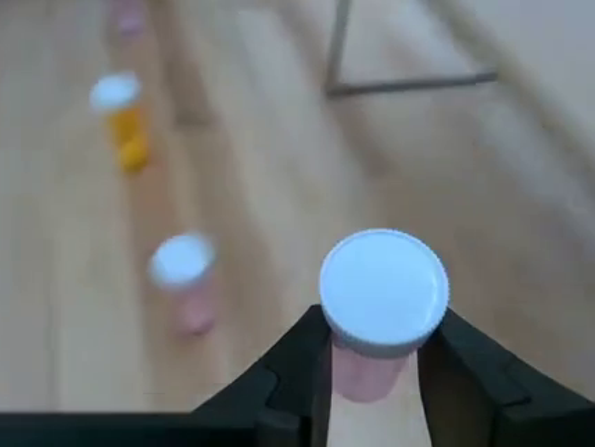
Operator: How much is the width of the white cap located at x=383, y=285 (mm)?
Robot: 25 mm.
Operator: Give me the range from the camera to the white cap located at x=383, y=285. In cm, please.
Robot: 8.6 cm.
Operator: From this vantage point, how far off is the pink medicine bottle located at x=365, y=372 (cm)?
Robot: 9.8 cm.
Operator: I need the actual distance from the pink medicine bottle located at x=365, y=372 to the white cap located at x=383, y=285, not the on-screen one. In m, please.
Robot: 0.024 m.
